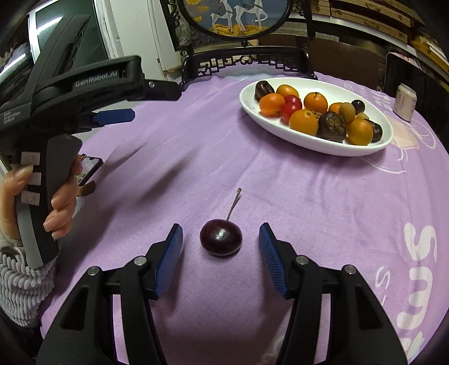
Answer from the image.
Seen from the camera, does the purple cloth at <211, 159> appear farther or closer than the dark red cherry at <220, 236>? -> farther
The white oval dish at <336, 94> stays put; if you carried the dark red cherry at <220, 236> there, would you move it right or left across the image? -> right
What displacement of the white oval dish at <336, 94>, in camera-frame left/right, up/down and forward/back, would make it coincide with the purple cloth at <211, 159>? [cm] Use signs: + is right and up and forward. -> [-24.4, -15.2, -5.9]
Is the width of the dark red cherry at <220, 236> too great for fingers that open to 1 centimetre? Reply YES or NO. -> YES.
